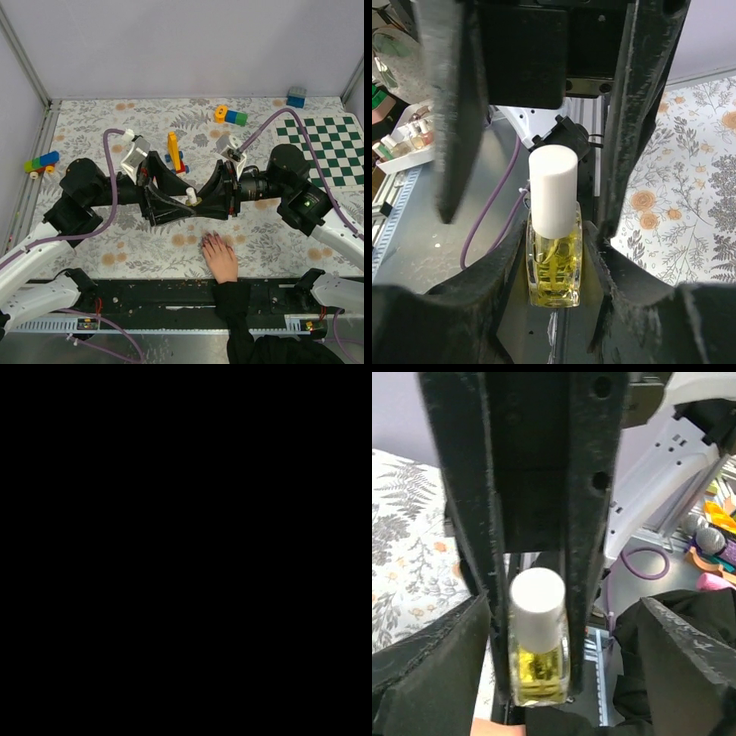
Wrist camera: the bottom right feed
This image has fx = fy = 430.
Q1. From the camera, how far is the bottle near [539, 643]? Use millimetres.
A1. The z-distance from the camera to the bottle near [539, 643] is 134 mm.

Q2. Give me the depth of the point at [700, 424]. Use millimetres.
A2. The z-distance from the camera to the point at [700, 424] is 477 mm.

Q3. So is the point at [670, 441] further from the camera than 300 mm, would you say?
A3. yes

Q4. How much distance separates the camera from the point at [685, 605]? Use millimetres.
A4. The camera is separated from the point at [685, 605] by 682 mm.

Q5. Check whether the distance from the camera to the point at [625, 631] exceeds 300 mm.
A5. yes

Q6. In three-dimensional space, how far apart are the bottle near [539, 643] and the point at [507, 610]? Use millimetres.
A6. Going straight from the bottle near [539, 643] to the point at [507, 610] covers 31 mm.

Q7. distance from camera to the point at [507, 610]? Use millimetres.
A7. The camera is separated from the point at [507, 610] by 161 mm.

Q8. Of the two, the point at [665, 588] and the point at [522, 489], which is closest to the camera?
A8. Between the point at [522, 489] and the point at [665, 588], the nearer to the camera turns out to be the point at [522, 489].

